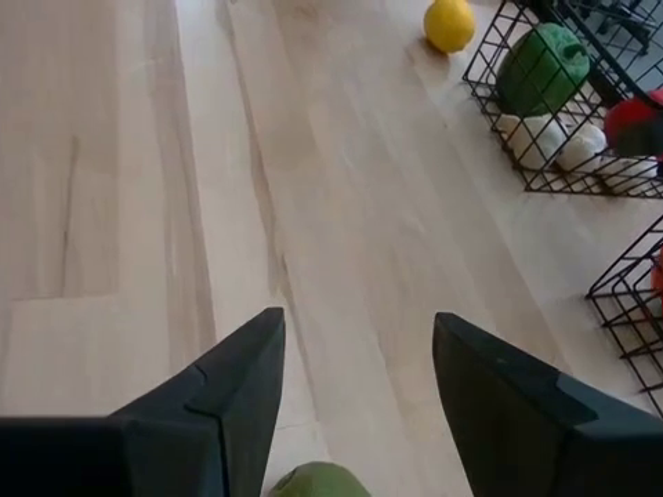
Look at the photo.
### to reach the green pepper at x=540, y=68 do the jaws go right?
Yes

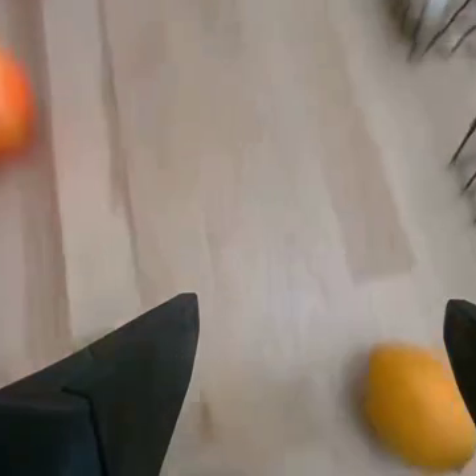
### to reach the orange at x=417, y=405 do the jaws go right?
Yes

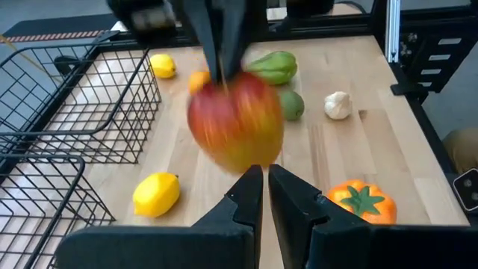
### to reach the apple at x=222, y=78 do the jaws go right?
No

